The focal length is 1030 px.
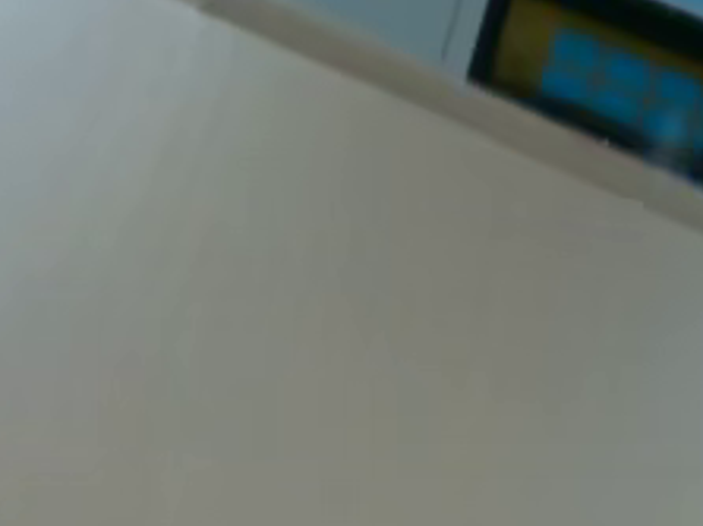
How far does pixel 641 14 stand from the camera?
5.470ft

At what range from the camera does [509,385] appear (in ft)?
2.37

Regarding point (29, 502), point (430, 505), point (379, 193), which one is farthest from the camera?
point (379, 193)

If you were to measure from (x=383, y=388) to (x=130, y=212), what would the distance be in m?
0.20

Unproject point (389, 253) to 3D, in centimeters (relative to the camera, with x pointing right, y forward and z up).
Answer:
(2.8, 72.6, 0.6)

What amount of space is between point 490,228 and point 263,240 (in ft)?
0.54

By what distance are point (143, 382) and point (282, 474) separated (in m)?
0.11

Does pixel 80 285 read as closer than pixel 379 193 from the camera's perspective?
Yes

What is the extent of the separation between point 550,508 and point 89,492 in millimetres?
311

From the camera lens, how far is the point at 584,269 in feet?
2.49

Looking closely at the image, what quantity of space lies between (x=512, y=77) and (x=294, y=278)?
1.00 m

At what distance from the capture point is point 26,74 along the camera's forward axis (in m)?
0.70

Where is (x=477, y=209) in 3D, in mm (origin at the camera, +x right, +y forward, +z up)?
(93, 750, 38)

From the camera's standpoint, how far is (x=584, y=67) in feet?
5.37

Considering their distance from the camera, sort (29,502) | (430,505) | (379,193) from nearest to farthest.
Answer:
(29,502), (430,505), (379,193)

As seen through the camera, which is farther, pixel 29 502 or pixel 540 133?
pixel 540 133

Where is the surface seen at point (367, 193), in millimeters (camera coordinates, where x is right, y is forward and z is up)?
(13, 733, 48)

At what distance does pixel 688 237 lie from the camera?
785mm

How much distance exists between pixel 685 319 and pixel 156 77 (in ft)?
1.39

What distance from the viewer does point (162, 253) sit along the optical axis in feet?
2.27

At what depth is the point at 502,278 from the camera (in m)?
0.74

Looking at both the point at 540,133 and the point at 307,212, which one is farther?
the point at 540,133

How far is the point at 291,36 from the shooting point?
0.75 m
